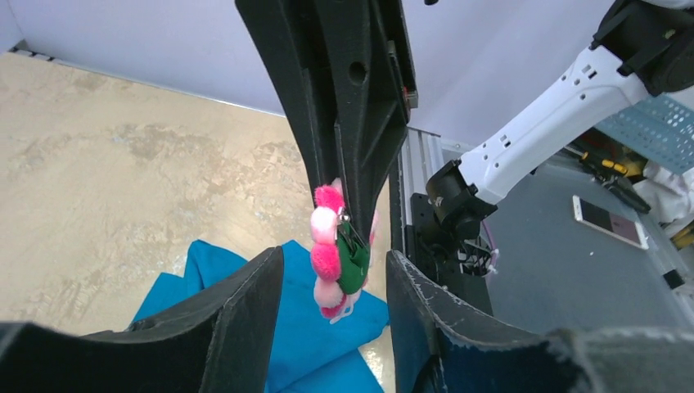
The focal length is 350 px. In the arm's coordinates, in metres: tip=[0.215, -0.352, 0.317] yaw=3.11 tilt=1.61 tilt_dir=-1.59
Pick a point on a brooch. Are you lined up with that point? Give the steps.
Brooch: at (331, 250)
Going straight down, the gripper lands at: (330, 265)
Error right in the image ≈ 0.000 m
Error up in the image ≈ 0.006 m
Image right, in the arm's axes = (cos(yaw), sin(yaw)) = (cos(3.11), sin(3.11)) = (-1.000, 0.032)
Image up, in the arm's axes = (-sin(yaw), cos(yaw)) = (-0.032, -1.000)
Move = error right × image right + error up × image up = 0.000 × (-1.000, 0.032) + 0.006 × (-0.032, -1.000) = (0.000, -0.006) m
Goal = tip + move = (0.215, -0.352) + (0.000, -0.006) = (0.215, -0.358) m
Length of the move = √(0.000² + (-0.006)²) = 0.006 m
Lined up (within 0.02 m)? 0.006 < 0.02, so yes
